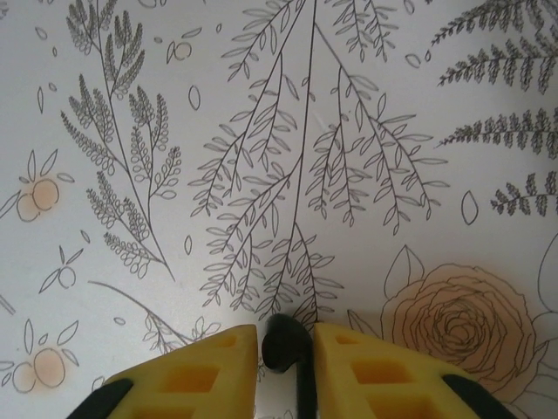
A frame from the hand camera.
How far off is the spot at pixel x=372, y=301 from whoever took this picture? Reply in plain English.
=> The distance from the camera to the spot at pixel x=372, y=301 is 9.9 cm.
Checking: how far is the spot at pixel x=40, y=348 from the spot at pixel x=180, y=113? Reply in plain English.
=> The spot at pixel x=40, y=348 and the spot at pixel x=180, y=113 are 9.2 cm apart.
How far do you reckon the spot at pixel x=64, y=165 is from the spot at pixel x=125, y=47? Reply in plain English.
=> In the real scene, the spot at pixel x=64, y=165 and the spot at pixel x=125, y=47 are separated by 4.5 cm, point to point.
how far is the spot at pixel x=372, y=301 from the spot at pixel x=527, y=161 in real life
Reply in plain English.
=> Measured in 3D, the distance from the spot at pixel x=527, y=161 to the spot at pixel x=372, y=301 is 5.9 cm.
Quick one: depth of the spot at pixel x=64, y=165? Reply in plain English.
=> From the viewpoint of this photo, the spot at pixel x=64, y=165 is 11.6 cm away.
